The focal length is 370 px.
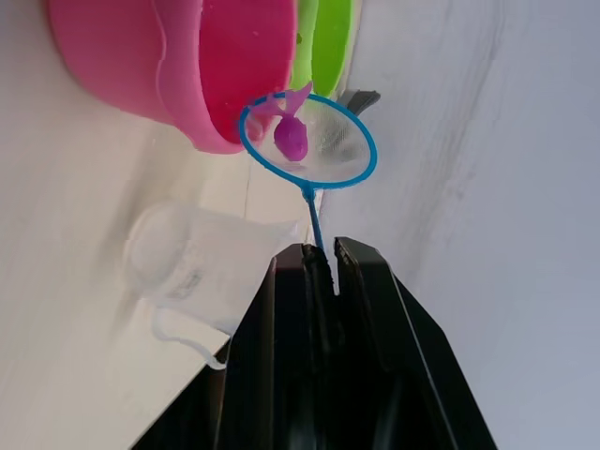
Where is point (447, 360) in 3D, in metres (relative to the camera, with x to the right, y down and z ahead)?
(0.025, 0.023, 0.061)

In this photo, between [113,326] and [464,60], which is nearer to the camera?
[113,326]

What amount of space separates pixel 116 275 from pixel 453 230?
55.7 centimetres

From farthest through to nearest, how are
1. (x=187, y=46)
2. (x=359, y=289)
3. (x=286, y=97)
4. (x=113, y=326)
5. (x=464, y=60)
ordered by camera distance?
(x=464, y=60), (x=113, y=326), (x=286, y=97), (x=187, y=46), (x=359, y=289)

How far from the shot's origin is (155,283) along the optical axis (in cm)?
26.4

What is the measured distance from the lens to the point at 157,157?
0.837ft

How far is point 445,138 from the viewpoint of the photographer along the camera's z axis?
0.614 m

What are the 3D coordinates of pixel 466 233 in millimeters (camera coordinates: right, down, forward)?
(290, 22, 638)

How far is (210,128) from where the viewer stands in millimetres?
171

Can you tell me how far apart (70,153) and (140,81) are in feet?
0.240

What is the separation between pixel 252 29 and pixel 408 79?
1.573 ft

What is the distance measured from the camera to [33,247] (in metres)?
0.191

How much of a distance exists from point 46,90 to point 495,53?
0.616m

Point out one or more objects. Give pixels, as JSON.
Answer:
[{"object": "net", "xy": [311, 139]}]

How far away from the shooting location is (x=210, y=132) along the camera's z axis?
0.173 meters

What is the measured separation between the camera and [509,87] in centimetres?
58.1

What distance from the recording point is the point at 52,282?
0.208 metres
